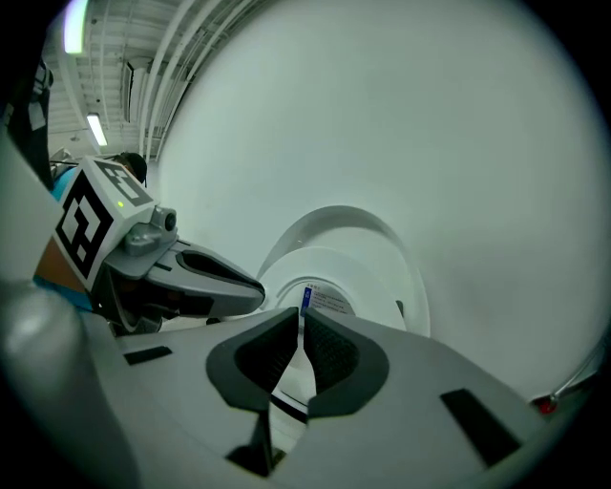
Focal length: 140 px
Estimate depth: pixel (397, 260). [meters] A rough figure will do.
0.23 meters
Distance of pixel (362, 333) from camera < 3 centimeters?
No
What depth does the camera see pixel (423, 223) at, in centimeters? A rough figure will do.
23 centimeters
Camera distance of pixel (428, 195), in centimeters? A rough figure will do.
22 centimeters
